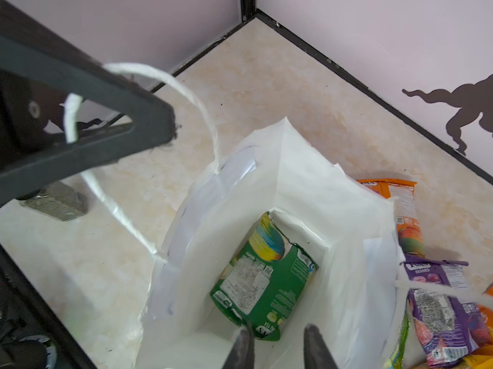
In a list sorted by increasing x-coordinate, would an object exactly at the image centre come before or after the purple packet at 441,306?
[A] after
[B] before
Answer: B
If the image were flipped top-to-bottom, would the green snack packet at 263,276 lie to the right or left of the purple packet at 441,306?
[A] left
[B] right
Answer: A
